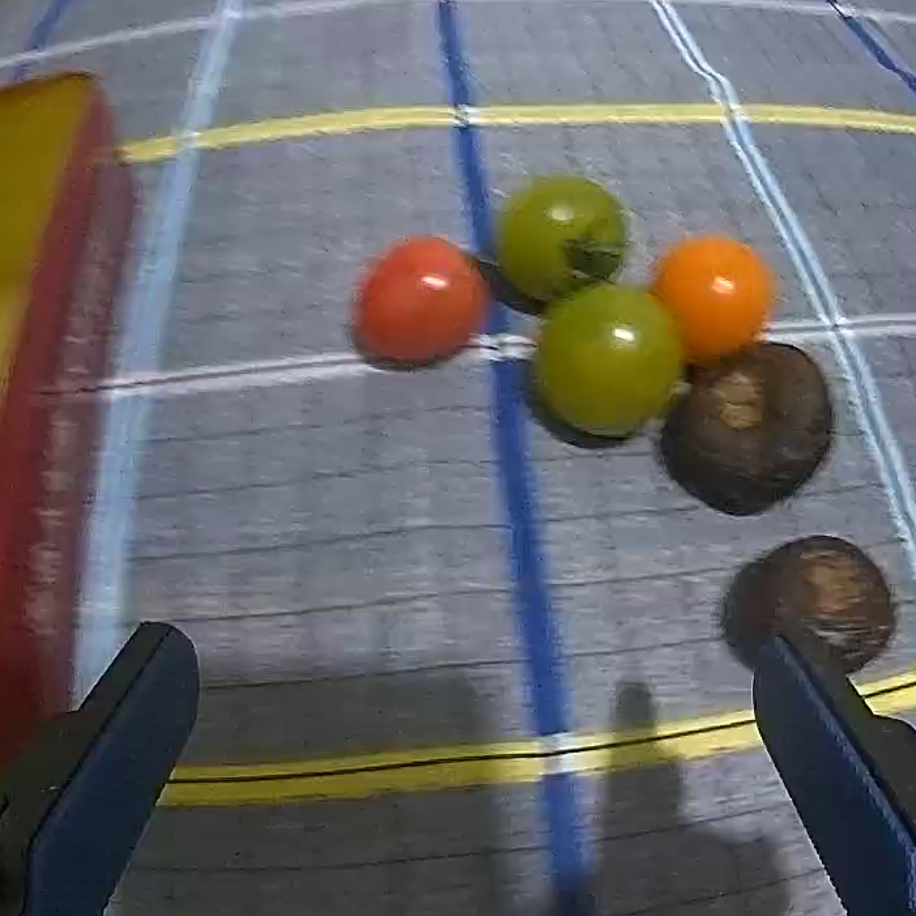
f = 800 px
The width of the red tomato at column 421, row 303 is 1.4 in.
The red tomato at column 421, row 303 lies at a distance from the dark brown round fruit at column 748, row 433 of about 3.4 in.
